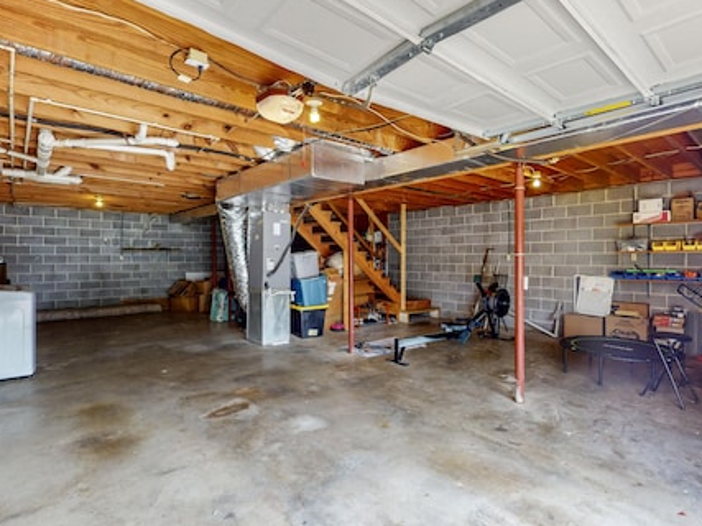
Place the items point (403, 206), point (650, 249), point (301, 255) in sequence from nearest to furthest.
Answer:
point (650, 249) < point (301, 255) < point (403, 206)

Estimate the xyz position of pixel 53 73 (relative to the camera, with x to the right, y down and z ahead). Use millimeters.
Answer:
(-1600, -1031, 2365)

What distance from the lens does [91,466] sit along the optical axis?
2.50m

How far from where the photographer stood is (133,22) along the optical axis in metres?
1.96

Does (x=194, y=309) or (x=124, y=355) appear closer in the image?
(x=124, y=355)

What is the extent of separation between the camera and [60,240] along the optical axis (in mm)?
8299

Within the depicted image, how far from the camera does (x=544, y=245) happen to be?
5.99 metres

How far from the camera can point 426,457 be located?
96.4 inches

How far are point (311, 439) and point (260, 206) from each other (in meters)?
3.61

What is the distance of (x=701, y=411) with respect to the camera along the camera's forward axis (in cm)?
293

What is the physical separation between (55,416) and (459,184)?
489 cm

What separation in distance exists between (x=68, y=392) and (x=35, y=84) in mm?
2605

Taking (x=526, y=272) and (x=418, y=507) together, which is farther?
(x=526, y=272)

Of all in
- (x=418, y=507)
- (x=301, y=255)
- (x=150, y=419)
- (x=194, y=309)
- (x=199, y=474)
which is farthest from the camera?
(x=194, y=309)

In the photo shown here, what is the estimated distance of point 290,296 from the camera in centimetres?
577

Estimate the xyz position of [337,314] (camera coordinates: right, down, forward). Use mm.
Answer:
(-188, 879, 6934)

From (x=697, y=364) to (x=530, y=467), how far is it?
136 inches

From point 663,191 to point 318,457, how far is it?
16.7 ft

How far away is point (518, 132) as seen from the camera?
8.65ft

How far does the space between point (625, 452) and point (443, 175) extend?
8.23 ft

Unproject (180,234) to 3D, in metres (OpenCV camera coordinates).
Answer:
(-3.81, -0.65, 9.59)

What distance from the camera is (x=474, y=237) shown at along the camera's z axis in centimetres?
703

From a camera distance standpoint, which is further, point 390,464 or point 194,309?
point 194,309
